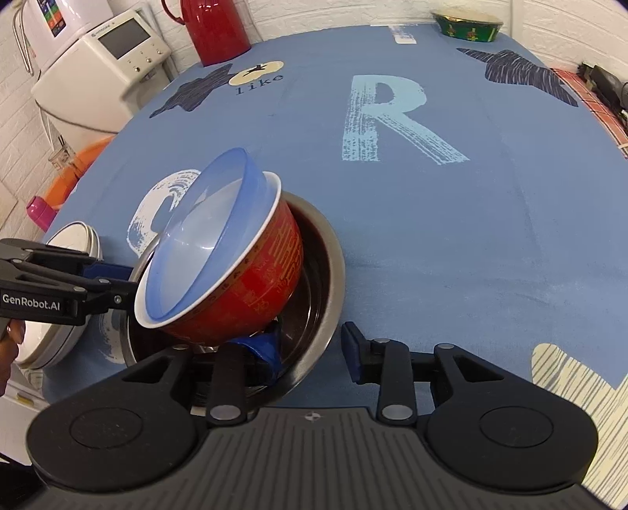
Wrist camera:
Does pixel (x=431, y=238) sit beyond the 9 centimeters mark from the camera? yes
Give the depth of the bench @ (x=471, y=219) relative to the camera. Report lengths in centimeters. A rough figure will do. I'd estimate 19 centimeters.
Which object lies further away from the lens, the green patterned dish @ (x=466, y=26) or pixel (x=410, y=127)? The green patterned dish @ (x=466, y=26) is further.
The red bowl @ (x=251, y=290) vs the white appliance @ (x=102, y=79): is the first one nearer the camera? yes
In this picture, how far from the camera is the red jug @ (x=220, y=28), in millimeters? Looks like 524 millimeters.
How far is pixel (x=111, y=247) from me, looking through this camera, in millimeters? 274 millimeters, roughly.
